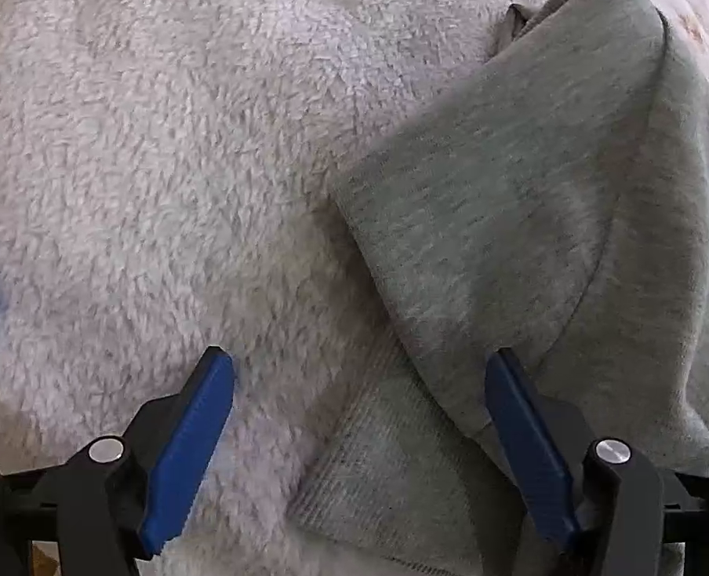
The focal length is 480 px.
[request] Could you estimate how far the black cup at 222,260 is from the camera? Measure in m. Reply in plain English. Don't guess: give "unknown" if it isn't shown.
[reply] unknown
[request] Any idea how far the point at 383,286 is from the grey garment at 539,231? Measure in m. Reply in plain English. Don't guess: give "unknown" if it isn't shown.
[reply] It comes to 0.048 m.
